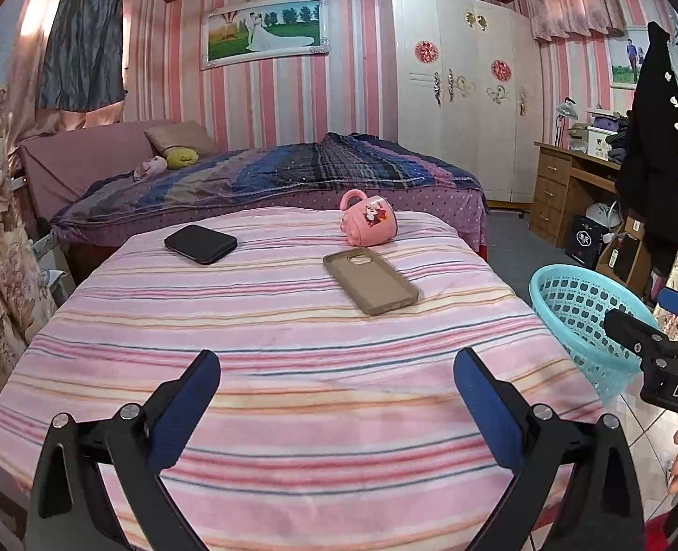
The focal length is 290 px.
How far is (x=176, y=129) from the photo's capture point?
2176mm

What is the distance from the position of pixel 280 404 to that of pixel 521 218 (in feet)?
8.98

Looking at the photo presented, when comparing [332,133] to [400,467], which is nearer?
[400,467]

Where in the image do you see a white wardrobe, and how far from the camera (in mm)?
(465, 94), 1939 mm

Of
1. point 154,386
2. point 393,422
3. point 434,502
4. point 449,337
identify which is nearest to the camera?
point 434,502

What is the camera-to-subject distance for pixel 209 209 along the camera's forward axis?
0.96m

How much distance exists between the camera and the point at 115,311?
1.018ft

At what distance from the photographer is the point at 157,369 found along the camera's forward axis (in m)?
0.23

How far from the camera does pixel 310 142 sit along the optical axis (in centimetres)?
267.3

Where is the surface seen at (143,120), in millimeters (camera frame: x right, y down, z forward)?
(-1867, -1483, 1959)

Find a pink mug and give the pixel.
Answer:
(369,223)

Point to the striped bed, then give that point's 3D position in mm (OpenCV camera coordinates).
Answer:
(289, 372), at (-44, 86, 244)

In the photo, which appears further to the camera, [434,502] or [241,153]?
[241,153]

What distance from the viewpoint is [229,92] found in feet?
7.66

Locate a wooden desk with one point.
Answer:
(567,186)

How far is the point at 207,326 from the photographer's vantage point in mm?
299

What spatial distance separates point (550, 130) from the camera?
6.514 feet

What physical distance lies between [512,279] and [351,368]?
1400 mm

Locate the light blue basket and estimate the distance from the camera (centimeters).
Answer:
(576,311), 38.5 centimeters

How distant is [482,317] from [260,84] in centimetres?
298.5

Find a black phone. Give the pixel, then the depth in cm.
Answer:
[200,243], 46.3 cm

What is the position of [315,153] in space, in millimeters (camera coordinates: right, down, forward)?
(-139, -737, 1611)

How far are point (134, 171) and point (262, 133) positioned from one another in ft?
4.88
